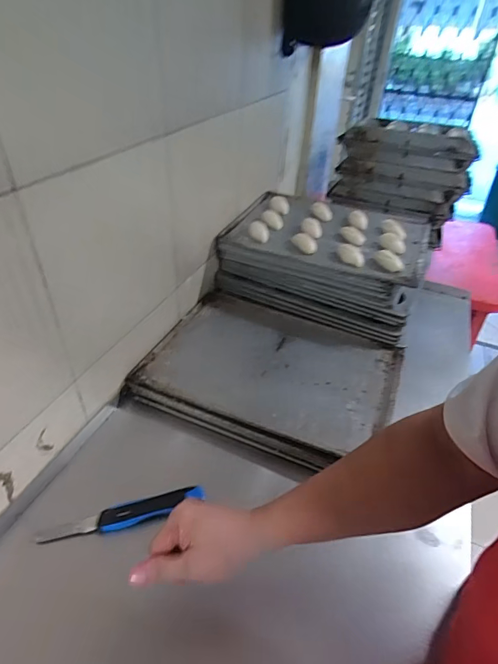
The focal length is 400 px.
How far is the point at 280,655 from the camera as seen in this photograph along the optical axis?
492 mm

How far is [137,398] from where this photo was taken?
757 mm

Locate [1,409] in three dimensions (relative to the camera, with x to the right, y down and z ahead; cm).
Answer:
(-32.8, 10.3, 53.0)

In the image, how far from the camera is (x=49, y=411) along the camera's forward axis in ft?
1.97

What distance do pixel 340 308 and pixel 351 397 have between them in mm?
228

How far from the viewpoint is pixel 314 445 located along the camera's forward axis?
644mm

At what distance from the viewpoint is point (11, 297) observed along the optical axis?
48.1cm

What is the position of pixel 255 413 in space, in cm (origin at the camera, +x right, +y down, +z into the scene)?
(1.0, 14.1, 69.0)

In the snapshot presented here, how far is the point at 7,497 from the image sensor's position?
56.4 centimetres

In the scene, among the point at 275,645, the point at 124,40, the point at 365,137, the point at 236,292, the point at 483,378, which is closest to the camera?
the point at 483,378

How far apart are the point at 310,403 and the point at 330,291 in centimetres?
27.6

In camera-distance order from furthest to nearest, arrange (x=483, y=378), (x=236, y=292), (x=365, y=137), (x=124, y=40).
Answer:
(x=365, y=137) → (x=236, y=292) → (x=124, y=40) → (x=483, y=378)

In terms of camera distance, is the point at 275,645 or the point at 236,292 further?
the point at 236,292

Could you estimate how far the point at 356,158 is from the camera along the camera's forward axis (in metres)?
1.36

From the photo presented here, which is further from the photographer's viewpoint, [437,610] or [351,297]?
[351,297]

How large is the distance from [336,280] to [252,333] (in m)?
0.21

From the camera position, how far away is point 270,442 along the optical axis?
0.67 meters

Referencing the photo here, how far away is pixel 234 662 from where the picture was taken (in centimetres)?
48.6

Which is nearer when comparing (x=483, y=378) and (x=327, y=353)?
(x=483, y=378)

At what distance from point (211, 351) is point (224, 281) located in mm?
251

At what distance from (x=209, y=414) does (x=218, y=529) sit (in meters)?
0.29

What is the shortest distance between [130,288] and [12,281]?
1.355 feet

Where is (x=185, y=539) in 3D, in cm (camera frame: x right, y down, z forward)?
(-6.6, 21.4, 41.2)
